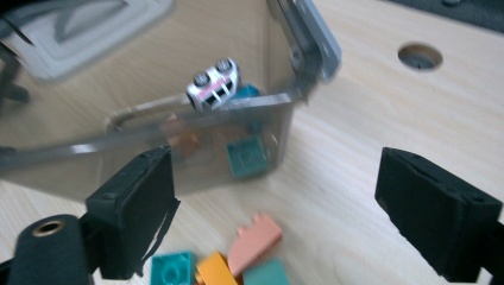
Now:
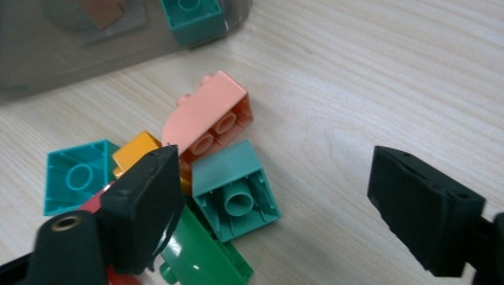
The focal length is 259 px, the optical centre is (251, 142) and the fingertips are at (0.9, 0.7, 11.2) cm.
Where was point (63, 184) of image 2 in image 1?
[160, 279]
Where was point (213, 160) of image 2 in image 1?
[257, 273]
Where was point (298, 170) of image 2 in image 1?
[311, 280]
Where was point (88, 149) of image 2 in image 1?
[177, 256]
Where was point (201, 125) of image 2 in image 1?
[252, 251]
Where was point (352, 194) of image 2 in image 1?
out of view
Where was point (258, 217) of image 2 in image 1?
out of view
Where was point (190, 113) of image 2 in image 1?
[246, 243]
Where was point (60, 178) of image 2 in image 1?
[157, 274]
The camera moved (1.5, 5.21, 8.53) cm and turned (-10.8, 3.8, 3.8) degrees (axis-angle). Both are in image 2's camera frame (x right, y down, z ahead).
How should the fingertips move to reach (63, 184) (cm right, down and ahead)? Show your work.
In image 1: (160, 279)
Lens distortion: small
Without the rotation = (160, 279) rotated by (10.8, -3.8, -3.8) degrees = (156, 230)
Disparity in x = 156 − 63 = 93 px
Pixels from centre = 156 − 251 = -95 px
Depth = (focal length × move right − pixels from centre × move ahead) ÷ disparity = (259 × 1.5 − (-95) × 8.53) ÷ 93 = (388.5 − (-810.35)) ÷ 93 = 1198.85 ÷ 93 = 12.9 cm
Right of the camera = (x − centre x) × depth ÷ focal length = (63 − 251) × 12.9 ÷ 259 = -9.4 cm
Down from the camera = (y − centre y) × depth ÷ focal length = (184 − 142) × 12.9 ÷ 259 = 2.1 cm
Offset = (right, down, depth) − fingertips = (-9.4, 2.1, 12.9) − (0.9, 0.7, 11.2) = (-10.3, 1.4, 1.7) cm
Is that point where the fingertips would close? no
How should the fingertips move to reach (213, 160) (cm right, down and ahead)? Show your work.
In image 1: (257, 273)
Lens distortion: small
Without the rotation = (257, 273) rotated by (10.8, -3.8, -3.8) degrees = (246, 216)
Disparity in y = 216 − 160 = 56 px
Pixels from centre = 216 − 142 = 74 px
Depth = (focal length × move down − pixels from centre × move ahead) ÷ disparity = (259 × 5.21 − 74 × 8.53) ÷ 56 = (1349.39 − 631.22) ÷ 56 = 718.17 ÷ 56 = 12.8 cm
Right of the camera = (x − centre x) × depth ÷ focal length = (213 − 251) × 12.8 ÷ 259 = -1.9 cm
Down from the camera = (y − centre y) × depth ÷ focal length = (160 − 142) × 12.8 ÷ 259 = 0.9 cm
Offset = (right, down, depth) − fingertips = (-1.9, 0.9, 12.8) − (0.9, 0.7, 11.2) = (-2.8, 0.2, 1.6) cm
Is that point where the fingertips would close? maybe
